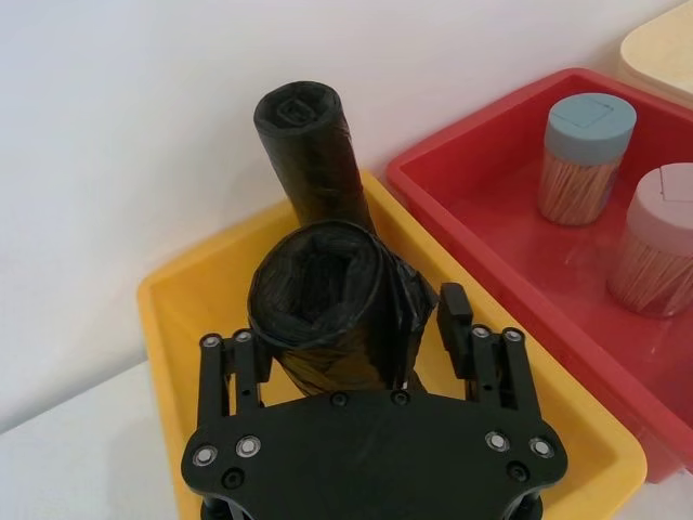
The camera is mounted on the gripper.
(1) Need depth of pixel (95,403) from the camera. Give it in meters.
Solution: ~0.312 m
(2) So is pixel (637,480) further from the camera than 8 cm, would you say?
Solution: yes
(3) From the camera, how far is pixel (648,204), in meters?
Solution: ~0.217 m
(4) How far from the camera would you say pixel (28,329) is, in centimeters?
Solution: ~28.2 cm
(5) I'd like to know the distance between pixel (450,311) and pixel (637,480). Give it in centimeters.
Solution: ~9.4 cm
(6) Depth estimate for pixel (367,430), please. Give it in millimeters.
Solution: ~106 mm
